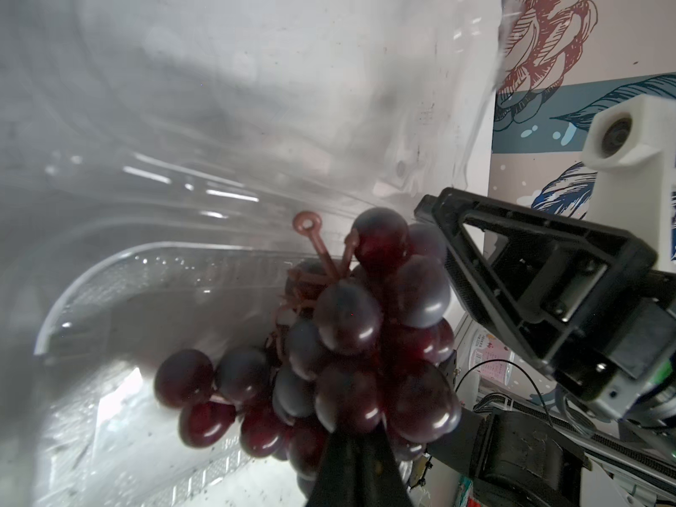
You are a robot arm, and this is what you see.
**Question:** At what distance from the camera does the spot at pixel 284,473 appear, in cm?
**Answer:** 17.4 centimeters

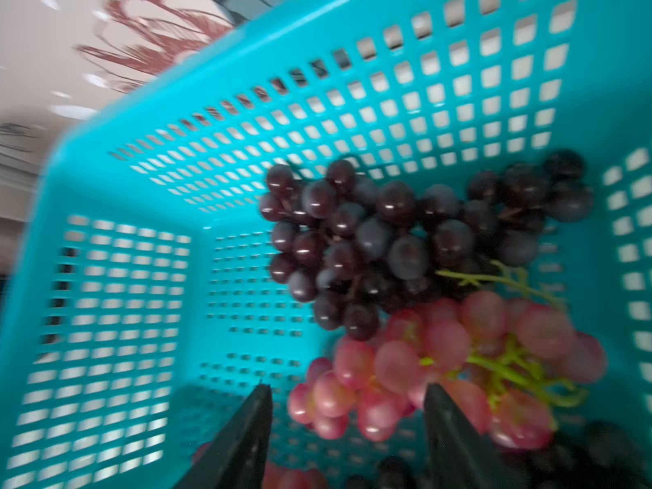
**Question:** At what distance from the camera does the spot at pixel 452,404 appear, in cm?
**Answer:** 7.9 centimeters

